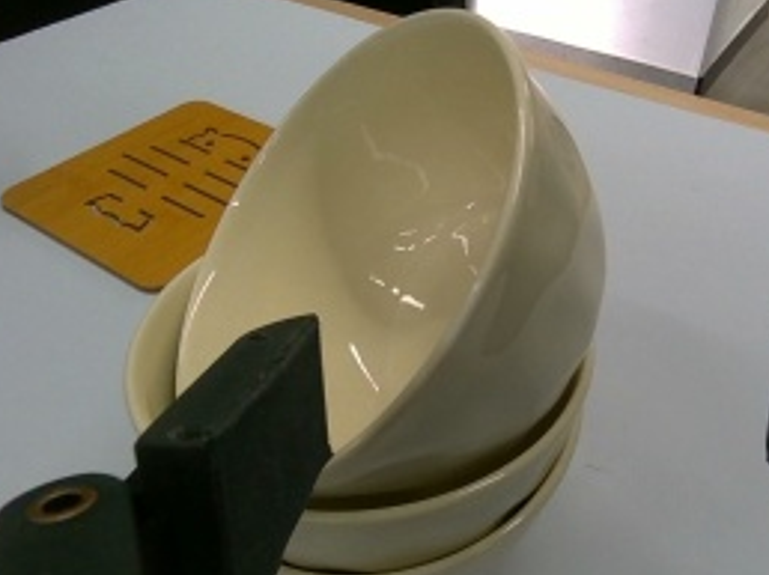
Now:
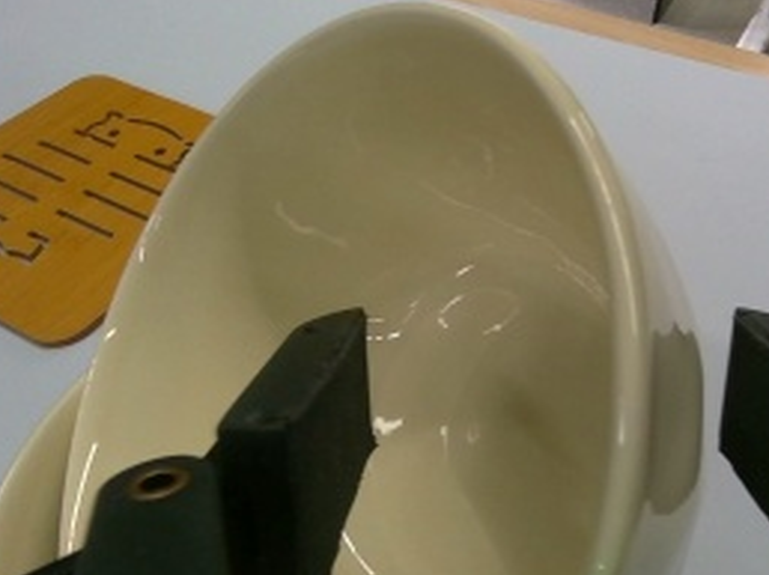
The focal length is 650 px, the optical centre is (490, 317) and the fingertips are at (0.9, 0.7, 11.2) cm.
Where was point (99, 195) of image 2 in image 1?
[195, 187]
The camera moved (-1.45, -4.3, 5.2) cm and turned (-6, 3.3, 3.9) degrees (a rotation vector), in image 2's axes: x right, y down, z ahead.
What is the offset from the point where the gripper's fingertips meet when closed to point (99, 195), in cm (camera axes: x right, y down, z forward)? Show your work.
Same point in image 1: (195, 187)
Lens distortion: small
Without the rotation = (195, 187) rotated by (6, -3.3, -3.9) degrees = (129, 133)
Shift in y = 133 - 195 = -62 px
Pixels from centre = 133 - 317 = -184 px
Depth = (focal length * move down - pixels from centre * move ahead) / shift = (650 * (-4.3) - (-184) * 5.2) / (-62) = (-2795 - (-956.8)) / (-62) = -1838.2 / (-62) = 29.6 cm
Right of the camera ~ -17.9 cm
Down from the camera ~ -5.7 cm
Offset = (right, down, depth) - fingertips = (-17.9, -5.7, 29.6) - (0.9, 0.7, 11.2) = (-18.8, -6.4, 18.4) cm
Between the fingers? no
